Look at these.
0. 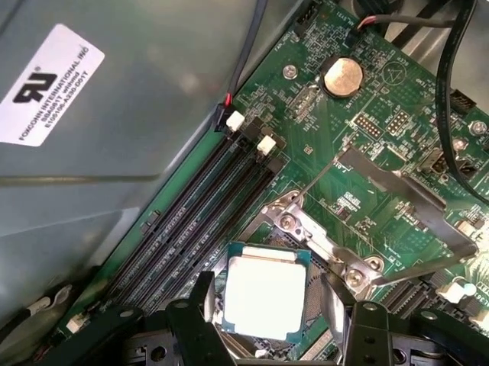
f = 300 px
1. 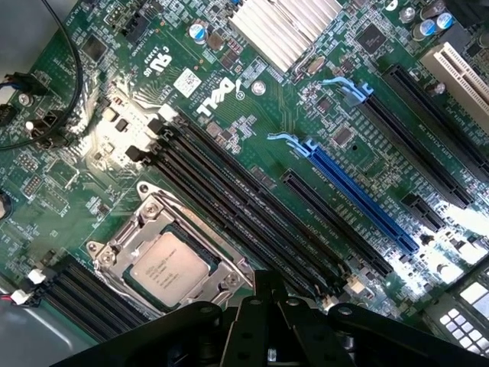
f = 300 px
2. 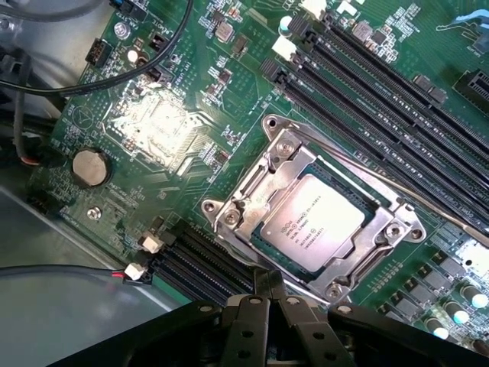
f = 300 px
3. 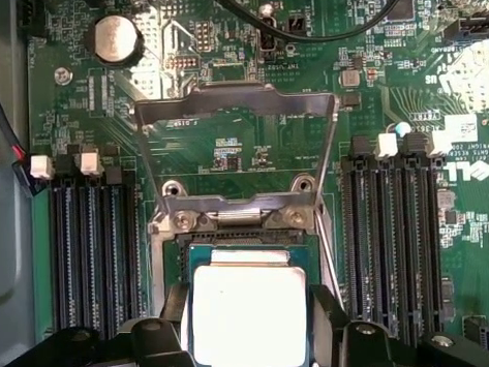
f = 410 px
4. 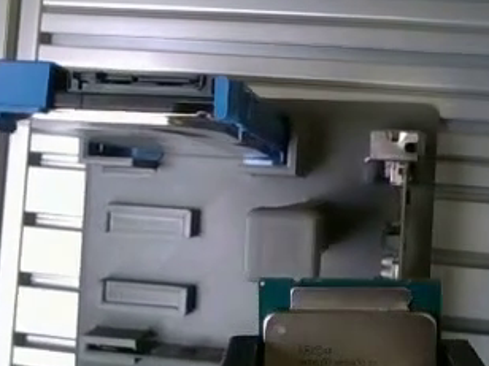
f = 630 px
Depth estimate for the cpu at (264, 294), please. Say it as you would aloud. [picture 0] sixteen centimetres
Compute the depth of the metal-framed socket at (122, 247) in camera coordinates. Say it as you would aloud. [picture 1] nineteen centimetres
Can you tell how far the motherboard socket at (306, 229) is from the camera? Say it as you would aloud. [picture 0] sixteen centimetres
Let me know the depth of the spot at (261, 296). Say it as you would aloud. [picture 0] sixteen centimetres
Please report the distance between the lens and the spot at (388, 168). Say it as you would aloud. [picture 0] sixteen centimetres
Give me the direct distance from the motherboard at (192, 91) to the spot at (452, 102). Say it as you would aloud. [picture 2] twelve centimetres
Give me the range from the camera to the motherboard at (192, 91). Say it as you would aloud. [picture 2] fifteen centimetres
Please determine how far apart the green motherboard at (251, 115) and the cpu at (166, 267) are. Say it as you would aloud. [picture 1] eleven centimetres
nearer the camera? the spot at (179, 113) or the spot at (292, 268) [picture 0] the spot at (179, 113)
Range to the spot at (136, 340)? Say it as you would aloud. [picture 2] eight centimetres
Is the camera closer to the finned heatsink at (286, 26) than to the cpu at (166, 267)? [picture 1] yes
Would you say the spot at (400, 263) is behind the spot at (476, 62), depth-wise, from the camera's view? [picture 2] yes
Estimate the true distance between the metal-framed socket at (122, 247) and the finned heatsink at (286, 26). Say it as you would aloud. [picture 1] sixteen centimetres
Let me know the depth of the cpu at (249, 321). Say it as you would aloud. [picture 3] fourteen centimetres
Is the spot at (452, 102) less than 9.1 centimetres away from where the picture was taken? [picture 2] no
